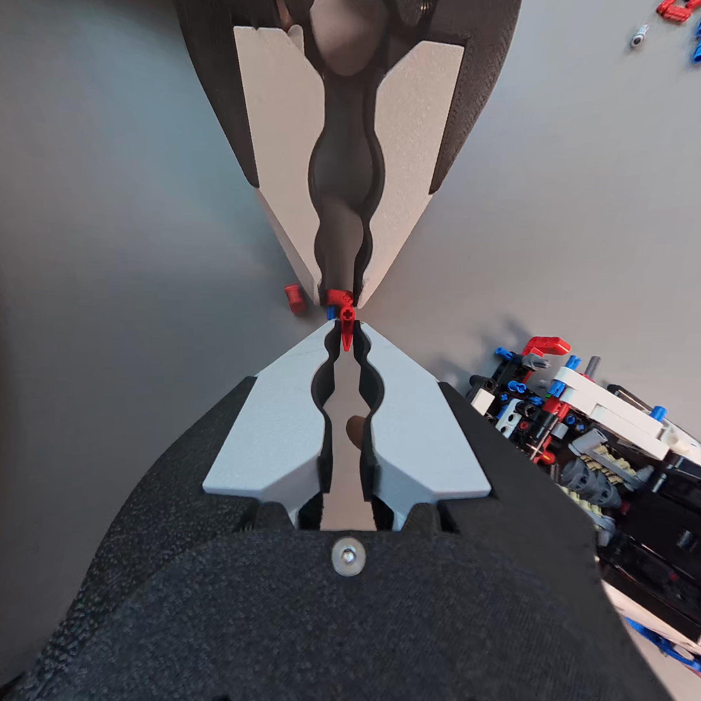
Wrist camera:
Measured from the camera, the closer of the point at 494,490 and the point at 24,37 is the point at 494,490.
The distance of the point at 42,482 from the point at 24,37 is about 22.3 centimetres.
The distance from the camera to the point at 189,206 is 15.6 centimetres.
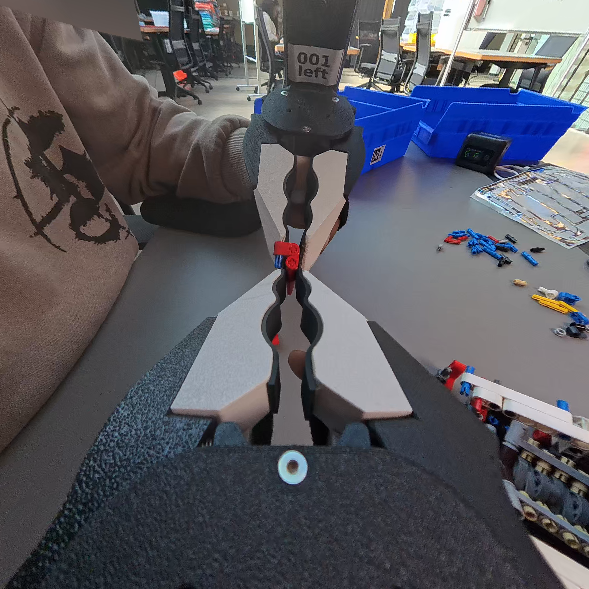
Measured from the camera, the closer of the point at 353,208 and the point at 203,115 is the point at 353,208.
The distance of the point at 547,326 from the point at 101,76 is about 51.6 centimetres.
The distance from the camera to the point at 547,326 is 24.3 centimetres.
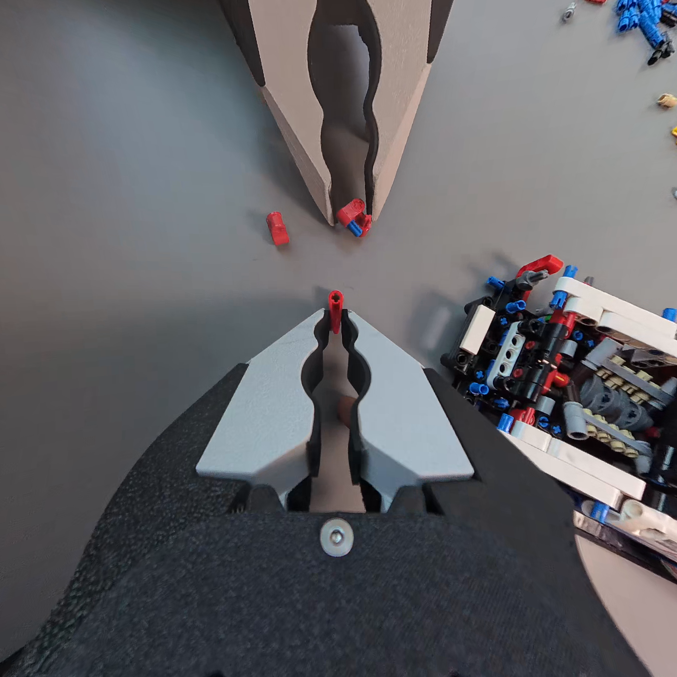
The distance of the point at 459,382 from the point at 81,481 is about 19.2 centimetres.
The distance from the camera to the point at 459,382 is 15.5 centimetres.
